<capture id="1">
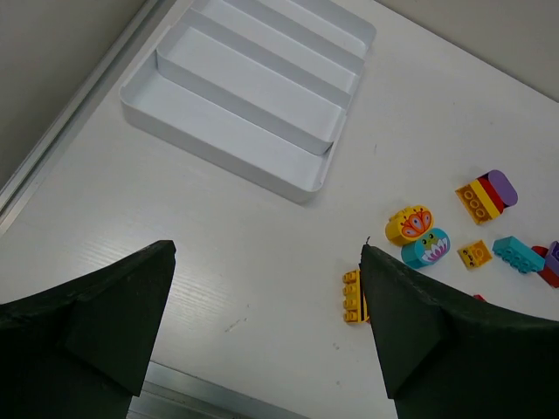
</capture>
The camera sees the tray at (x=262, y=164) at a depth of 45.9cm.
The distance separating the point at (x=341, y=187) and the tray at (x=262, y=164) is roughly 11.6cm.
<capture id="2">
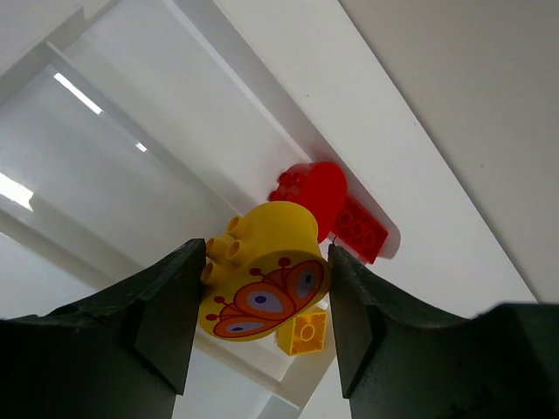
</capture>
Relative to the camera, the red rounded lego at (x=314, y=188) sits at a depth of 23.9cm.
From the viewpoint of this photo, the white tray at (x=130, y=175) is 20.8cm away.
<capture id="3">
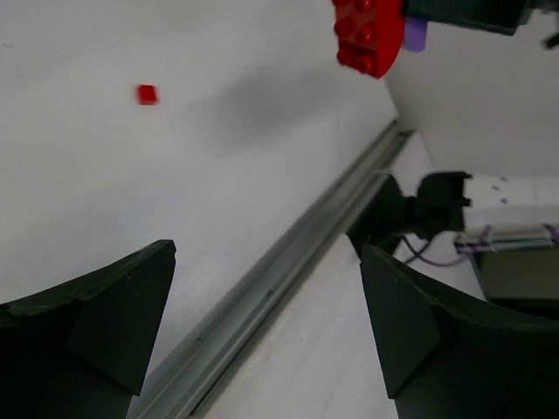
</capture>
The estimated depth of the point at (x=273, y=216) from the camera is 42.7cm.
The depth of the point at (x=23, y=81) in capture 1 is 37.6cm.
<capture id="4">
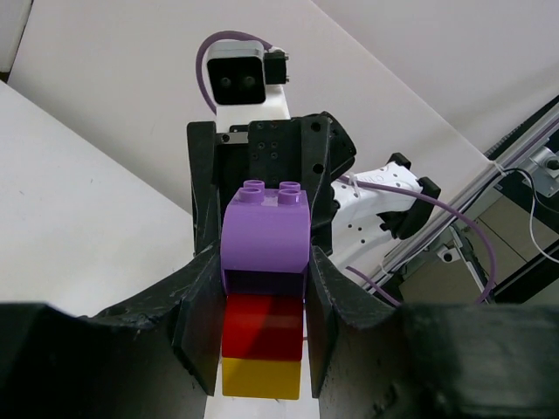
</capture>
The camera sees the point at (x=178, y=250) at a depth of 73.2cm.
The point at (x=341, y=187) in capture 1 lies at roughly 48.5cm from the camera.
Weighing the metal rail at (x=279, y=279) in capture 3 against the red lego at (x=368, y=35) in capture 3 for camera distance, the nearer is the red lego.
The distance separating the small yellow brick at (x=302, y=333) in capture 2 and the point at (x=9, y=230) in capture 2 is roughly 19.9cm.
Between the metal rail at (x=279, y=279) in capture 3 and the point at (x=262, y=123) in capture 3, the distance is 19.9cm.
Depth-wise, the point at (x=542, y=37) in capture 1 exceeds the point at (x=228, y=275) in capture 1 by 20.1cm.
